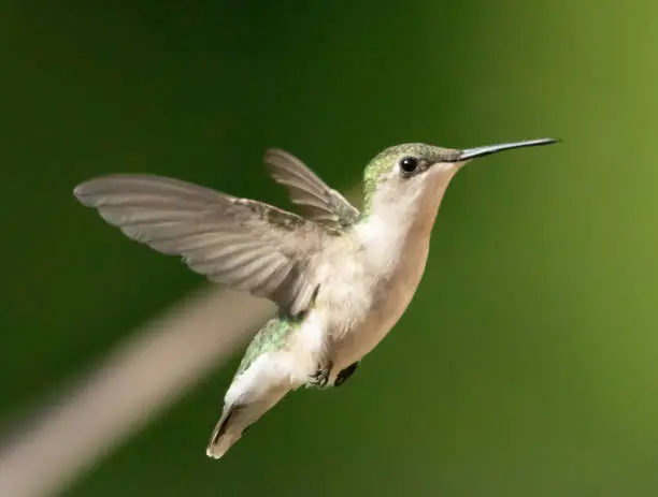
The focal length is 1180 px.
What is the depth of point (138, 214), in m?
0.20
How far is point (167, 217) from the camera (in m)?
0.20
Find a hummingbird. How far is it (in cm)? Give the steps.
Position in the image: (297, 261)
Endpoints: (123, 232), (555, 142)
Span in the image = sqrt((555 - 123)^2 + (232 - 142)^2) = 441 px
Real span: about 8.0 cm
Depth = focal length * real span / span in the image = 1180 * 8.0 / 441 = 21.4 cm
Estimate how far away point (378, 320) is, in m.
0.21
